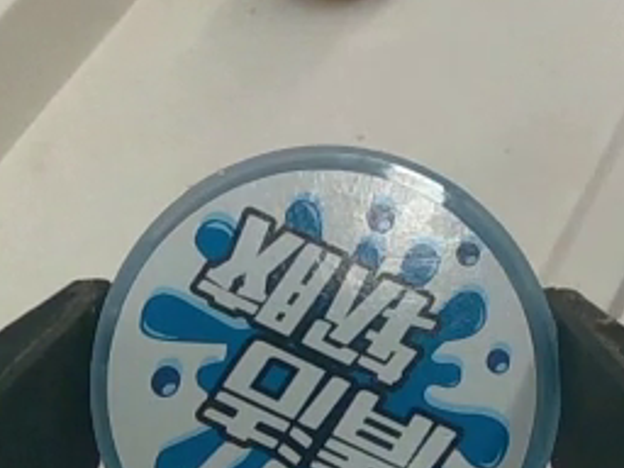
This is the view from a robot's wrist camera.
(1) Which of these two is further from the camera: point 588,227, point 310,335?
Solution: Point 588,227
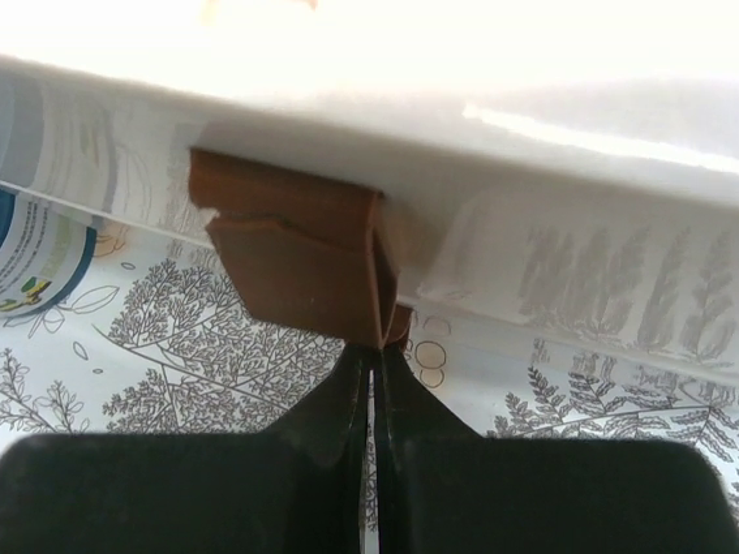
(2) Which of these two is further from the camera: point 50,519, point 91,318?
Solution: Point 91,318
